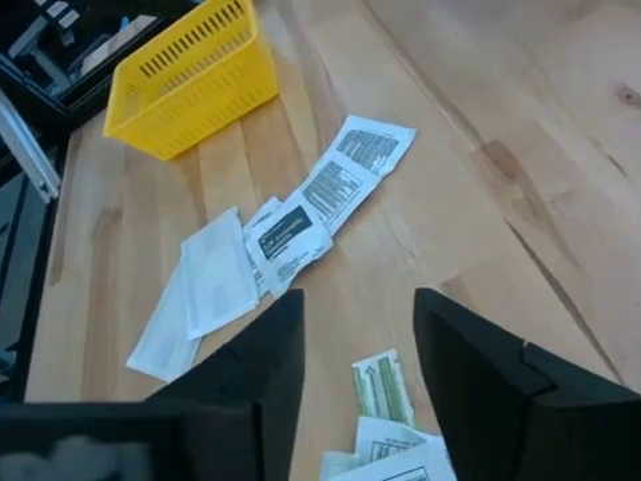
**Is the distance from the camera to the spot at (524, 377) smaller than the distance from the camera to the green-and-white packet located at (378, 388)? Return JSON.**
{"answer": true}

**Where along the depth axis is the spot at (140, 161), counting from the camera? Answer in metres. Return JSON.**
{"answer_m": 0.423}

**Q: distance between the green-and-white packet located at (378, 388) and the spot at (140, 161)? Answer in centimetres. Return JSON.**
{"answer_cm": 33.0}

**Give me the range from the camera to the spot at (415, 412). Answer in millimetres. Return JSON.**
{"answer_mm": 193}

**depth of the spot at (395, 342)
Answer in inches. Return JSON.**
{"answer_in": 8.4}

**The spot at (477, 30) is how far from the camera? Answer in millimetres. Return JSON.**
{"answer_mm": 287}

